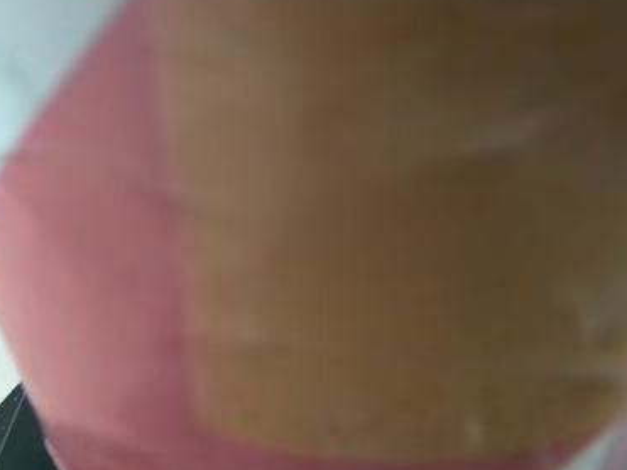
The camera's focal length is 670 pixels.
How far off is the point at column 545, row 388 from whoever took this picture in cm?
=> 5.6cm
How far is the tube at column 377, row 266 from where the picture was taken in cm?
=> 5.0cm
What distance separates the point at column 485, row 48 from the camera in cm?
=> 4.7cm
